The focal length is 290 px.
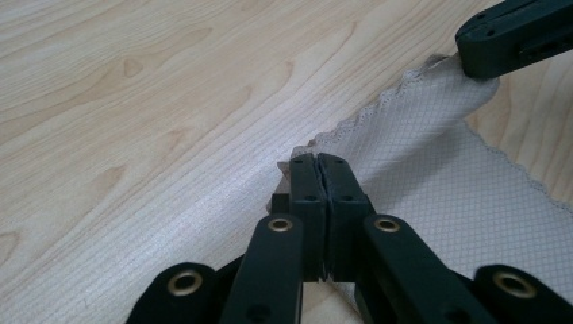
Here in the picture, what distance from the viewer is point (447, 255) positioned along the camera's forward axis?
0.13 meters

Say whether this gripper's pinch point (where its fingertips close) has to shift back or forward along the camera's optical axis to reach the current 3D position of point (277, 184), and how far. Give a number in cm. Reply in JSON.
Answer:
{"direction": "forward", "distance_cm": 3.6}

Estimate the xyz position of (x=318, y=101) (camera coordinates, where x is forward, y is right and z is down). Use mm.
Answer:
(177, 19, -36)

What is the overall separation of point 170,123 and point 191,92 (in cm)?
2.4

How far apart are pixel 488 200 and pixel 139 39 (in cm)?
22.7

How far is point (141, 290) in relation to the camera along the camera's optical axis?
0.407 ft

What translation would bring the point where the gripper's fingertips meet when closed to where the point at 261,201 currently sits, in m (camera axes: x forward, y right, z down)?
(0.032, -0.022, 0.012)

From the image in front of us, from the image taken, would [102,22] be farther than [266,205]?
Yes

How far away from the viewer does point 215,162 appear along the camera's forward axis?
0.505 ft

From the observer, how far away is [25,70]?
173mm

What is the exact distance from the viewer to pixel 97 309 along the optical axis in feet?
0.39

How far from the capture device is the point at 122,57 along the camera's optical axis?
18.3 centimetres

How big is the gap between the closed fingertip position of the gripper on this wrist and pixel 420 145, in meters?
0.05

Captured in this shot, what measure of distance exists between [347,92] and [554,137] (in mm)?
128

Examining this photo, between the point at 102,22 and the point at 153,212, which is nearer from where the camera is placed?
the point at 153,212

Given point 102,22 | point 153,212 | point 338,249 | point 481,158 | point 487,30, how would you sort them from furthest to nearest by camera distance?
point 102,22, point 481,158, point 153,212, point 487,30, point 338,249

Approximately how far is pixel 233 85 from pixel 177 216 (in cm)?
8.4

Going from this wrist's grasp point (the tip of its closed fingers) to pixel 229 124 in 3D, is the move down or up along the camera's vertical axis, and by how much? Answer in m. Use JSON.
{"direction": "up", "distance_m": 0.029}

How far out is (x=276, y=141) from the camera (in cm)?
16.2

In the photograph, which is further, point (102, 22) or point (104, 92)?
point (102, 22)

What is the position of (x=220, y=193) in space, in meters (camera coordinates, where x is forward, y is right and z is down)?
(0.146, -0.033, 0.016)

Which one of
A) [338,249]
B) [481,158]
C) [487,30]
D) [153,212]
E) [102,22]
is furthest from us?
[102,22]

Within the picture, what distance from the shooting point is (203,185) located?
148 mm

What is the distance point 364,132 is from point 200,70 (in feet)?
0.37

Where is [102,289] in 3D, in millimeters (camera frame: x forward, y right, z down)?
(123, -78, 54)

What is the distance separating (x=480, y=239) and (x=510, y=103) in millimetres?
106

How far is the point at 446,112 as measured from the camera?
0.402 ft
